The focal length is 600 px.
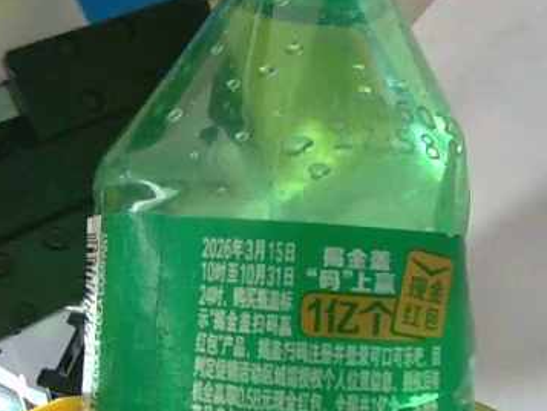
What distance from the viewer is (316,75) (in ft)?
0.234

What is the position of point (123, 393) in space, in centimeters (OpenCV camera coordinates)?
(-1.7, 2.1, 6.6)

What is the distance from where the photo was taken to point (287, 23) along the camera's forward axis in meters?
0.076

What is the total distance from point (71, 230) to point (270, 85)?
10.4 centimetres

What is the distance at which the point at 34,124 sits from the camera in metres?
0.153

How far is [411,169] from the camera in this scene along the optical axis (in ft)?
0.223

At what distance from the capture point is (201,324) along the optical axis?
0.062m

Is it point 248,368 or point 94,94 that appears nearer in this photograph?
point 248,368

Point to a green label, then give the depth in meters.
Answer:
[276,376], 0.059 meters

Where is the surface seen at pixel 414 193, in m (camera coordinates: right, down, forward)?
(0.015, -0.001, 0.067)

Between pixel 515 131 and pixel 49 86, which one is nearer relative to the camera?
pixel 49 86

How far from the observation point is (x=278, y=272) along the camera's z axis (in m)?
0.060

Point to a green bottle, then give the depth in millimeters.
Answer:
(276, 232), 61 millimeters

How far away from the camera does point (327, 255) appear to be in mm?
61

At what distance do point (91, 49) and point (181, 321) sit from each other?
0.116 metres

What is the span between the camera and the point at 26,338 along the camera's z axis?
411 millimetres

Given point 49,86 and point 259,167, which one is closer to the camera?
point 259,167

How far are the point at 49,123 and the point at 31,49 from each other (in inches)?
0.74

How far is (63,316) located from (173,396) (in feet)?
1.298
